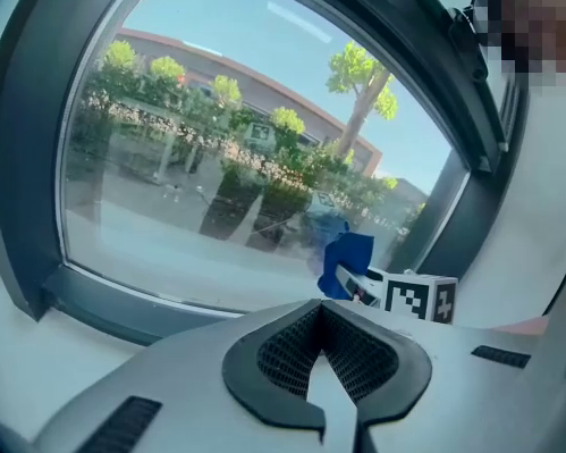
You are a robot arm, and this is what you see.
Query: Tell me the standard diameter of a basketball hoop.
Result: A standard basketball hoop is 18 inches, or about 46 cm, in diameter.
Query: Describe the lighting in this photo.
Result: Bright daylight comes from outside through the glass, while the dark frame around it is in shade.
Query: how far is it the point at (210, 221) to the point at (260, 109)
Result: approx. 0.213 metres
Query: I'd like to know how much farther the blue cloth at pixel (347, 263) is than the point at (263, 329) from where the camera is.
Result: approx. 0.211 metres
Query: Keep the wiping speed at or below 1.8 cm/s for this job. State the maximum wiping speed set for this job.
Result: The maximum wiping speed is 1.8 cm/s.
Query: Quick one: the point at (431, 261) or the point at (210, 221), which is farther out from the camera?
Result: the point at (431, 261)
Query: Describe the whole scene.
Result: A gripper is in front of a dark-framed window set in a white wall, and something blue is near the glass beside a block with black-and-white markers. Outside are plants, a tree, a low building and a blue sky.
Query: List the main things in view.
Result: Window, blue cloth, marker block, gripper, plants, tree, building
